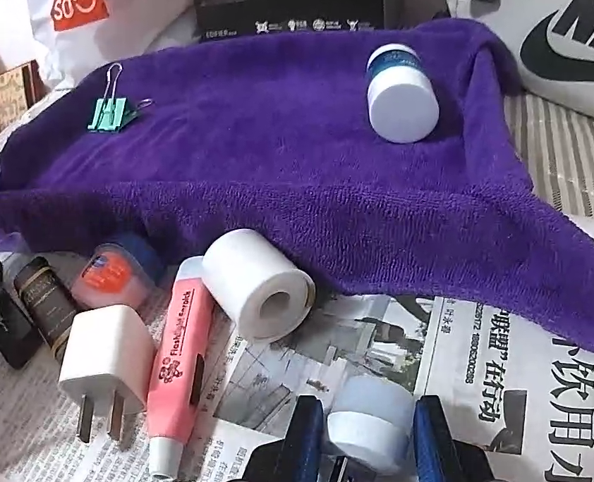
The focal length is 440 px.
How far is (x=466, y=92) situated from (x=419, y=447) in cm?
22.0

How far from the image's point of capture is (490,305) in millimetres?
138

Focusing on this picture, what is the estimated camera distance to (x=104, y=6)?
377mm

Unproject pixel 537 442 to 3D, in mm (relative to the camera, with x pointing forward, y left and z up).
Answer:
(101, -69, -58)

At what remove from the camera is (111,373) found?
0.12 meters

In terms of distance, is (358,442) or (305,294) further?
(305,294)

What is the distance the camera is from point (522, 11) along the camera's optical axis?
0.755 ft

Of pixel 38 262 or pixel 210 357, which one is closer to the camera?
pixel 210 357

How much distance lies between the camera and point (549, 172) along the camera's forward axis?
199 millimetres

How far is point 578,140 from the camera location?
21.9 centimetres

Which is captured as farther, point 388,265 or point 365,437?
point 388,265

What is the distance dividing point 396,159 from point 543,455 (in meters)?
0.15

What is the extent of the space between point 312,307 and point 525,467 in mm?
92

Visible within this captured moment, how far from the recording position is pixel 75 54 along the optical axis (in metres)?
0.43

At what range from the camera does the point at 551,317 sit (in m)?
0.12

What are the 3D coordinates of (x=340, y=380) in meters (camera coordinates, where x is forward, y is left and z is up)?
(0.133, -0.013, -0.044)

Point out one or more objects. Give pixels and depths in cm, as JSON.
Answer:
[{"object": "small USB night-light", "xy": [367, 430], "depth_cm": 9.8}]

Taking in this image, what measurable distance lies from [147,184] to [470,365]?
13.9 cm
